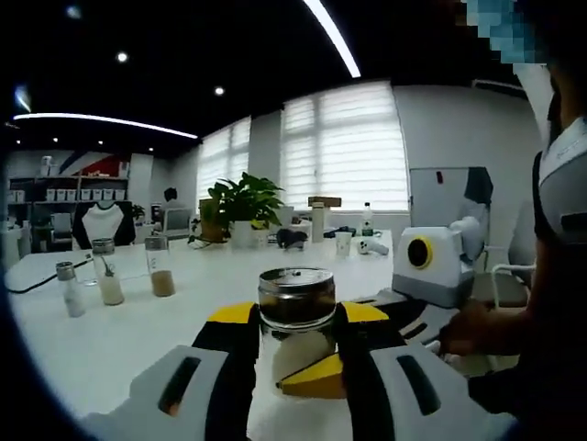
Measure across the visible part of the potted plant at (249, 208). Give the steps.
Physical span ≈ 31.6 cm
Opposite edges: (217, 218), (279, 200)
Span in the image = sqrt((279 - 217)^2 + (218 - 200)^2) = 65 px
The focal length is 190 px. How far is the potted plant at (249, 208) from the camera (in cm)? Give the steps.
Distance from the camera = focal length * physical span / span in the image = 190 * 31.6 / 65 = 92.4 cm
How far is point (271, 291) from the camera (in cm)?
9.3
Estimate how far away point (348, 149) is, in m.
2.240
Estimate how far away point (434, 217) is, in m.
1.561
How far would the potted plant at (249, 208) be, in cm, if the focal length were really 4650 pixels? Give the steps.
Distance from the camera = focal length * physical span / span in the image = 4650 * 31.6 / 65 = 2260.6 cm
